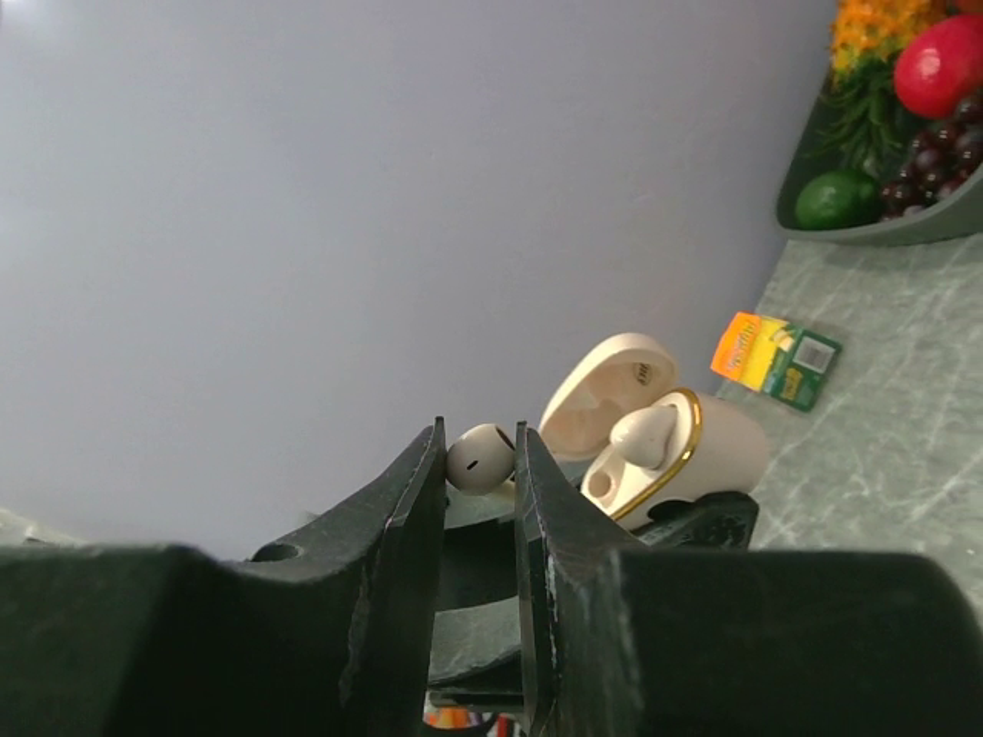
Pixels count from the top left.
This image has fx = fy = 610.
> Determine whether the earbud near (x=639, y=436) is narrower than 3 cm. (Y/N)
Y
